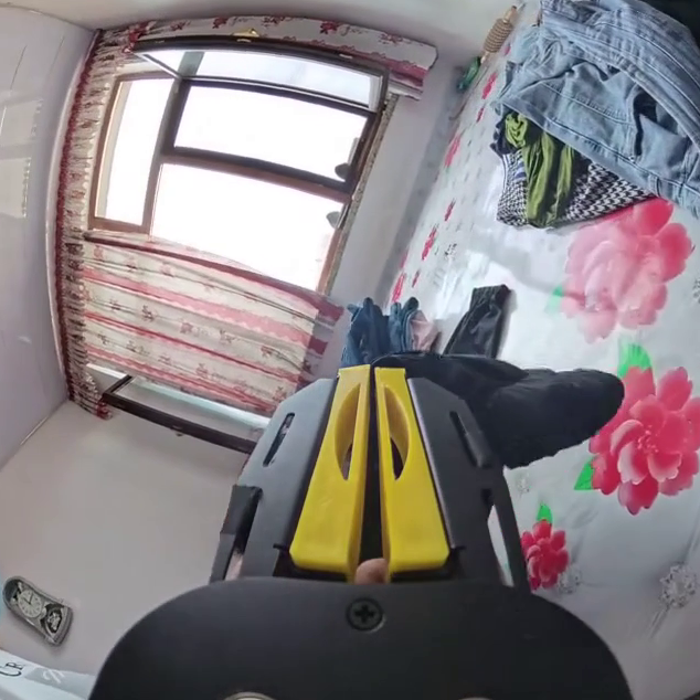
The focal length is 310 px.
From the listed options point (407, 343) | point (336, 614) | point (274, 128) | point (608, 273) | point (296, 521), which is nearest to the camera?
point (336, 614)

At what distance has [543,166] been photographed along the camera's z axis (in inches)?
13.93

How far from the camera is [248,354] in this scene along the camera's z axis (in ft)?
6.675

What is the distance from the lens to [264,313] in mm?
1910

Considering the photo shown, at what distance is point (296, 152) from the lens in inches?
71.43

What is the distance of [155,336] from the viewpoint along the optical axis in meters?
1.982

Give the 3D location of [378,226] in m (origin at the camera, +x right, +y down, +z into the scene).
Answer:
(0.158, -0.704, 1.696)

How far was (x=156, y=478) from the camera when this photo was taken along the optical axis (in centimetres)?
200.7

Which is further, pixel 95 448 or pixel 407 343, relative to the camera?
pixel 95 448

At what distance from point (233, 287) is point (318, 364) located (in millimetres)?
752

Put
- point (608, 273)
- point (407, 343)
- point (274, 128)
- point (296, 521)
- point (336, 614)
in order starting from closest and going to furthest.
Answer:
point (336, 614)
point (296, 521)
point (608, 273)
point (407, 343)
point (274, 128)

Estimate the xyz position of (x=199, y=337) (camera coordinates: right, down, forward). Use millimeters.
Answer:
(-1031, -98, 1980)

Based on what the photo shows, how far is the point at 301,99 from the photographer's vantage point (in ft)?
5.339

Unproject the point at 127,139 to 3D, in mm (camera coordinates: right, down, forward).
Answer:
(-1711, -1661, 1721)

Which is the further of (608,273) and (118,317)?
(118,317)

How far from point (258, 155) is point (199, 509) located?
2.525 meters

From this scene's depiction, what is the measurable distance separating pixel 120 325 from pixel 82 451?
3.716 ft

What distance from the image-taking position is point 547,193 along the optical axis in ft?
1.194

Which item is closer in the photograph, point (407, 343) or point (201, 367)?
point (407, 343)

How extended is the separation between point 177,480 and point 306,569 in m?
2.602

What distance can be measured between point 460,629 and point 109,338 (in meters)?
2.741

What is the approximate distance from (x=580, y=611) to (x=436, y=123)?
6.422ft

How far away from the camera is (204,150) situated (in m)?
1.793
